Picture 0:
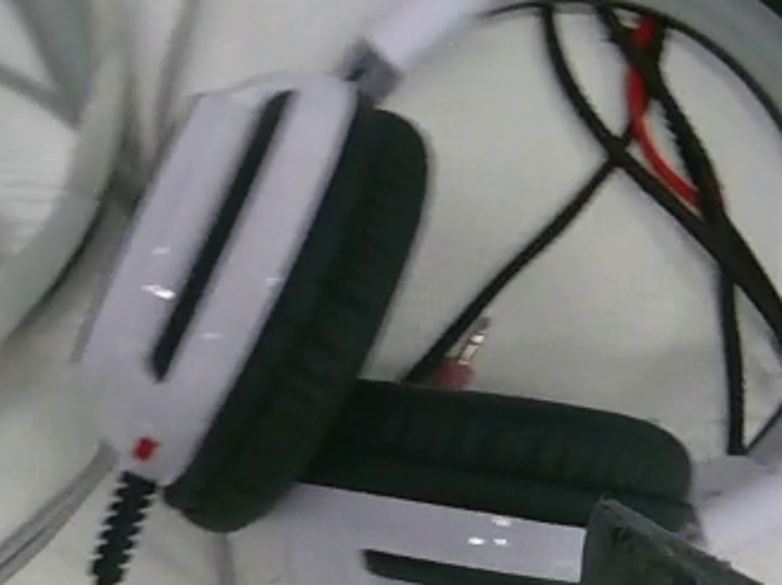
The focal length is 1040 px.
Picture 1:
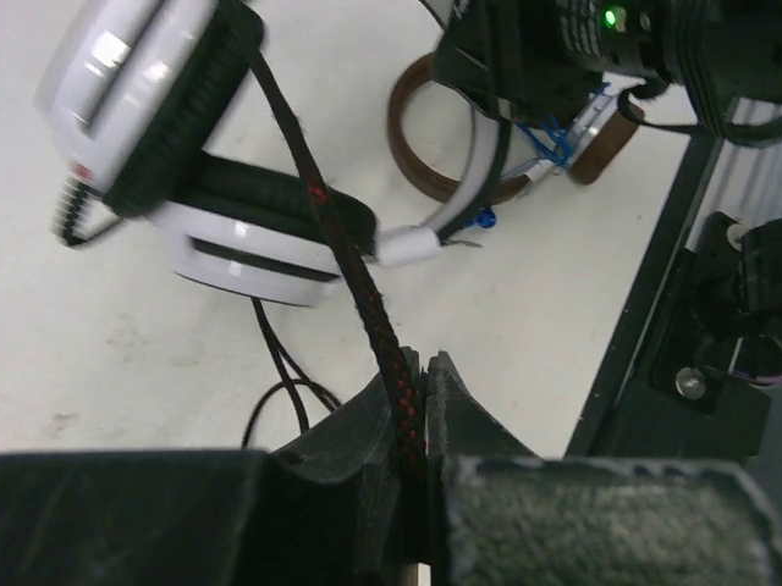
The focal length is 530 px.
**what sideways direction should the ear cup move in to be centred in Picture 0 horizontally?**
left

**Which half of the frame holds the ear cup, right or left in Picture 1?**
left

